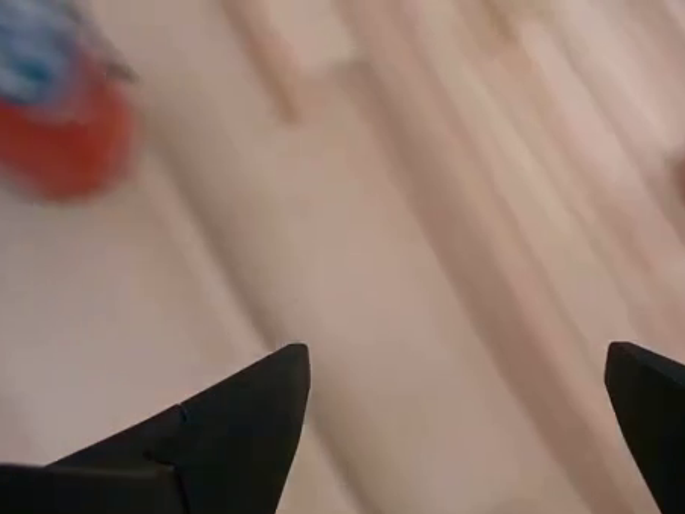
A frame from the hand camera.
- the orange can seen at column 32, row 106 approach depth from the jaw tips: 7.1 cm
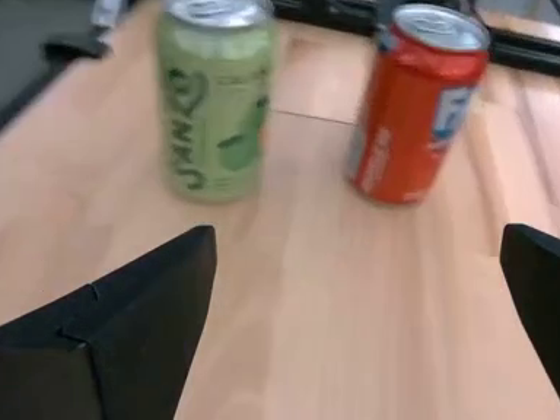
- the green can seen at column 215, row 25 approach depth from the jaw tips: 14.4 cm
